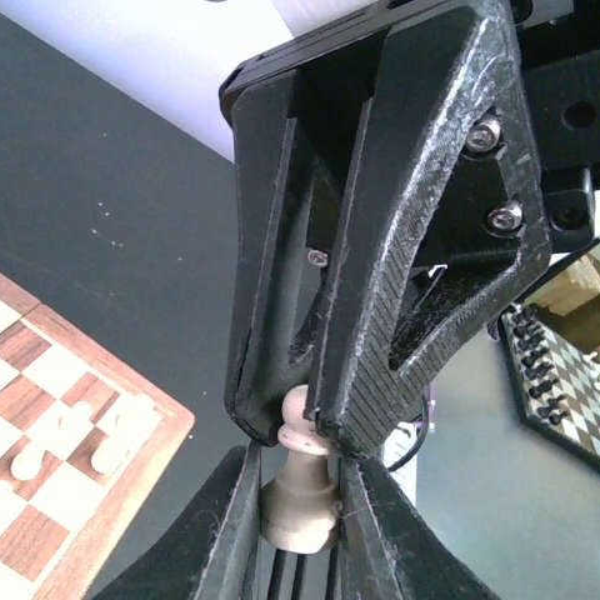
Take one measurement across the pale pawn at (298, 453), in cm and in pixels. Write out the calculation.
Real span: about 2.9 cm
Edges: (296, 388), (302, 553)
Span in the image = sqrt((302 - 296)^2 + (553 - 388)^2) = 165 px
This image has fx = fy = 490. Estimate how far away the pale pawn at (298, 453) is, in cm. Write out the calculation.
Depth = focal length * real span / span in the image = 490 * 2.9 / 165 = 8.6 cm
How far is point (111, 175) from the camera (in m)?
0.526
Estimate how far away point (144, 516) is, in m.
0.330
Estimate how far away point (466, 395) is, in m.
0.641
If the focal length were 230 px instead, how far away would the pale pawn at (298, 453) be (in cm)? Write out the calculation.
Depth = focal length * real span / span in the image = 230 * 2.9 / 165 = 4.0 cm
